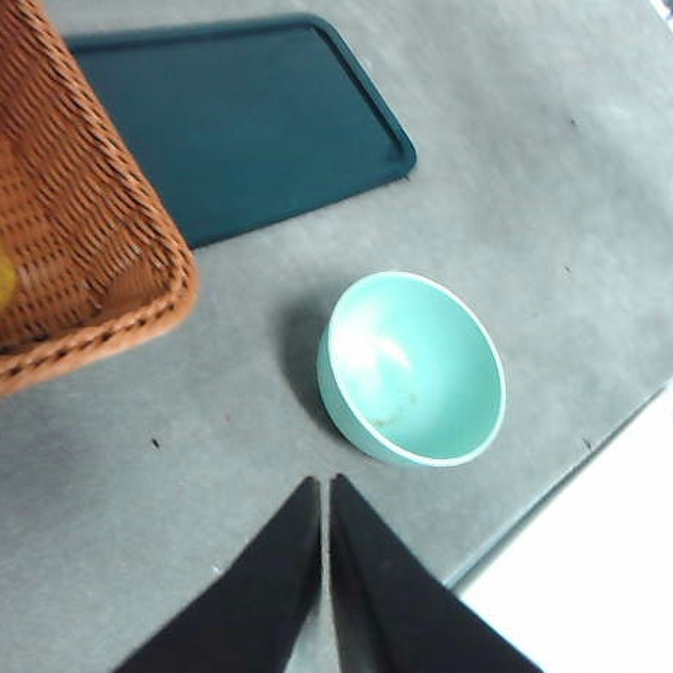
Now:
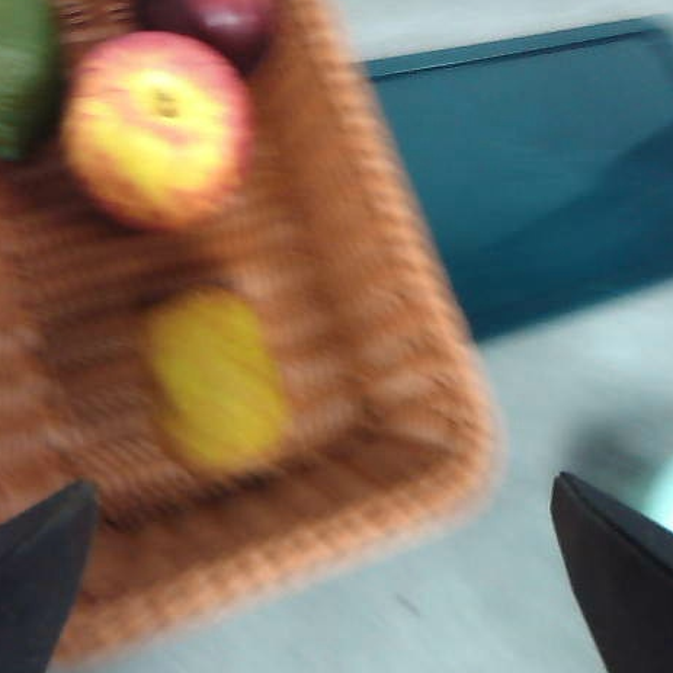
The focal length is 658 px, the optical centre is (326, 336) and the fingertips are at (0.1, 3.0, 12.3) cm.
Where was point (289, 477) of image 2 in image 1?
[32, 345]
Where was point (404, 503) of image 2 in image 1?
[131, 328]
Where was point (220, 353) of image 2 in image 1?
out of view
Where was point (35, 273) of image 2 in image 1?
out of view
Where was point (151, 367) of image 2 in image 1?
out of view
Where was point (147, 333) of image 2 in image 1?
out of view
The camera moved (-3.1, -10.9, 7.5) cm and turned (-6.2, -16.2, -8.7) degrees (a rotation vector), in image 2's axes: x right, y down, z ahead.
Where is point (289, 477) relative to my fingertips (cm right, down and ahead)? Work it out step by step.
In image 1: (32, 345)
Lens distortion: small
With the camera's turn undone = (32, 345) rotated by (6.2, 16.2, 8.7) degrees = (240, 248)
Disparity in y = 248 − 477 = -229 px
Pixels from centre = 248 − 336 = -88 px
Depth = (focal length × move down − pixels from centre × move ahead) ÷ disparity = (658 × (-10.9) − (-88) × 7.5) ÷ (-229) = (-7172.2 − (-660)) ÷ (-229) = -6512.2 ÷ (-229) = 28.4 cm
Right of the camera = (x − centre x) × depth ÷ focal length = (289 − 326) × 28.4 ÷ 658 = -1.6 cm
Down from the camera = (y − centre y) × depth ÷ focal length = (477 − 336) × 28.4 ÷ 658 = 6.1 cm
From the fingertips = (right, down, depth) − fingertips = (-1.6, 6.1, 28.4) − (0.1, 3.0, 12.3) = (-1.7, 3.1, 16.1) cm
Between the fingers? no
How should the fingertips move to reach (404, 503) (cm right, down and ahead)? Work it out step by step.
In image 1: (131, 328)
Lens distortion: small
With the camera's turn undone = (131, 328) rotated by (6.2, 16.2, 8.7) degrees = (330, 243)
Disparity in y = 243 − 503 = -260 px
Pixels from centre = 243 − 336 = -93 px
Depth = (focal length × move down − pixels from centre × move ahead) ÷ disparity = (658 × (-10.9) − (-93) × 7.5) ÷ (-260) = (-7172.2 − (-697.5)) ÷ (-260) = -6474.7 ÷ (-260) = 24.9 cm
Right of the camera = (x − centre x) × depth ÷ focal length = (404 − 326) × 24.9 ÷ 658 = 3.0 cm
Down from the camera = (y − centre y) × depth ÷ focal length = (503 − 336) × 24.9 ÷ 658 = 6.3 cm
From the fingertips = (right, down, depth) − fingertips = (3.0, 6.3, 24.9) − (0.1, 3.0, 12.3) = (2.9, 3.3, 12.6) cm
Between the fingers? no
